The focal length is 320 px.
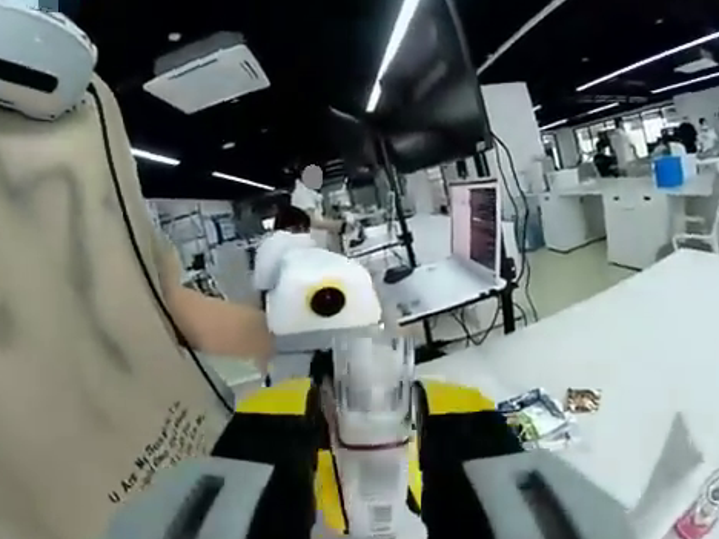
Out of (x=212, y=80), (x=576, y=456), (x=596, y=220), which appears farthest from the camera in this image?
(x=596, y=220)

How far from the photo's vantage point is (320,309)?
0.21 metres

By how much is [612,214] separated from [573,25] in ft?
7.69

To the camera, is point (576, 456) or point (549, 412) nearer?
point (576, 456)

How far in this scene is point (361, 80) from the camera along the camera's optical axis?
11.019 ft

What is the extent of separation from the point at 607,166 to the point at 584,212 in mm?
906

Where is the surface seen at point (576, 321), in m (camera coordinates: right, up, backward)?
(0.522, -0.139, -0.650)

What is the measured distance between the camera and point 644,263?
1963mm

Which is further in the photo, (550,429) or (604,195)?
(604,195)

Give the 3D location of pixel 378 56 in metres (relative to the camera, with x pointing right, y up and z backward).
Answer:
(0.190, 2.215, -2.840)

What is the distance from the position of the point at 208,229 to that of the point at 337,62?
3401 millimetres

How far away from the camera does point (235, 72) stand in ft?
7.43

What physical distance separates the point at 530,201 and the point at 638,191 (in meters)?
1.69

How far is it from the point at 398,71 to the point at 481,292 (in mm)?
664

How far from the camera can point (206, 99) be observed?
8.543 ft

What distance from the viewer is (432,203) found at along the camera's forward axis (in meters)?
4.82

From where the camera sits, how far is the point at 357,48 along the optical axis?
2649 millimetres

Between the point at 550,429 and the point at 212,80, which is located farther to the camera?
the point at 212,80

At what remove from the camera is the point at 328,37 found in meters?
2.39

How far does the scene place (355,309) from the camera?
214mm

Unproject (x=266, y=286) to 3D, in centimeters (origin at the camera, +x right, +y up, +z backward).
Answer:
(-6.9, -1.3, -23.4)

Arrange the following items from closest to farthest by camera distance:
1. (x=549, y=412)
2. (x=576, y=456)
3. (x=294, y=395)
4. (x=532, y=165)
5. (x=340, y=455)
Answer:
(x=294, y=395)
(x=340, y=455)
(x=576, y=456)
(x=549, y=412)
(x=532, y=165)

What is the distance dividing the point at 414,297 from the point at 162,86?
277.6cm
